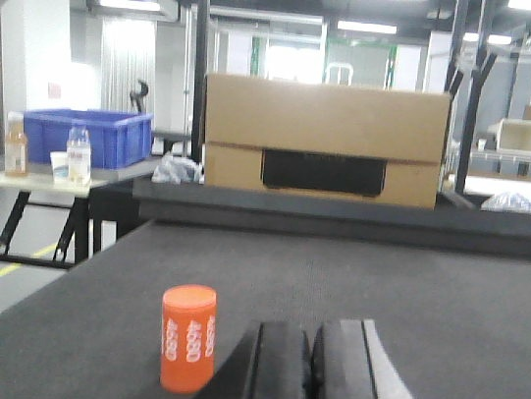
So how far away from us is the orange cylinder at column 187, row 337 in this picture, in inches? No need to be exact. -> About 16 in from the camera.
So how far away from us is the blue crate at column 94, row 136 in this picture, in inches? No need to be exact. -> About 60 in from the camera.
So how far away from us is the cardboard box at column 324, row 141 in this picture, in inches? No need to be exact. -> About 36 in from the camera.
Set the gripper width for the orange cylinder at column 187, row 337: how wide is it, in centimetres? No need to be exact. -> Approximately 4 cm.
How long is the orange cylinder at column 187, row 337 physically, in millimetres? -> It's about 91 mm long.
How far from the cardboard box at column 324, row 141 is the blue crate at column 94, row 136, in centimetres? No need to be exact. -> Close to 90 cm.
